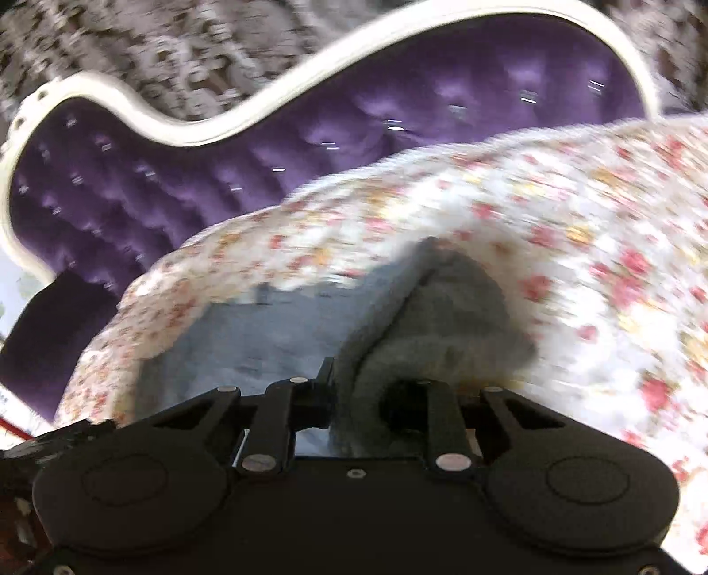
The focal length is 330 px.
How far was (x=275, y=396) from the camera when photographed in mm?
85

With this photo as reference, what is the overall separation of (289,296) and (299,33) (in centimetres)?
35.6

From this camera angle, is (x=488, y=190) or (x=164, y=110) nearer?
(x=488, y=190)

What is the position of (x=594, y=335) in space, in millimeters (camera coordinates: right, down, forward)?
(147, 28, 167)

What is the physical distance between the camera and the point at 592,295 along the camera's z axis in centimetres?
18.3

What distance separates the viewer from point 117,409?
327mm

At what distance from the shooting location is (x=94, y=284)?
56.0 cm

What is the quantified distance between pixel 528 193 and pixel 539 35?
0.22 meters

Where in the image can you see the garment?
(398,319)

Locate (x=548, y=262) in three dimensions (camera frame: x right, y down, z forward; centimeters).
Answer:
(14.1, -2.1, 21.6)

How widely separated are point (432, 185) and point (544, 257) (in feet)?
0.49

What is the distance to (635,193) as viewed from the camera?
0.21m

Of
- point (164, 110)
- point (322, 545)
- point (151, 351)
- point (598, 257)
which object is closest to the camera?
point (322, 545)

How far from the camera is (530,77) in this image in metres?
0.29

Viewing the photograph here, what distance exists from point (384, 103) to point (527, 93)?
179 mm

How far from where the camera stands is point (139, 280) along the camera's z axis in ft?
1.88

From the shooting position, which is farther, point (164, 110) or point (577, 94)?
point (164, 110)

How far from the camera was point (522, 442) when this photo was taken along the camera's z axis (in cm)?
5.9
